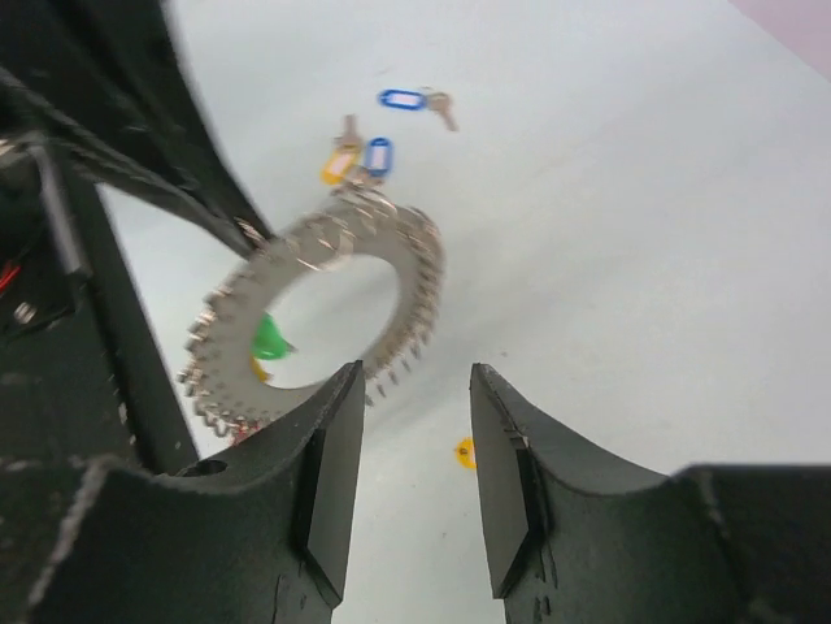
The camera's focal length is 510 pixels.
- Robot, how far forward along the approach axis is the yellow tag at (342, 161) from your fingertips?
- about 0.348 m
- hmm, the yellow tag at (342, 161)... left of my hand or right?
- left
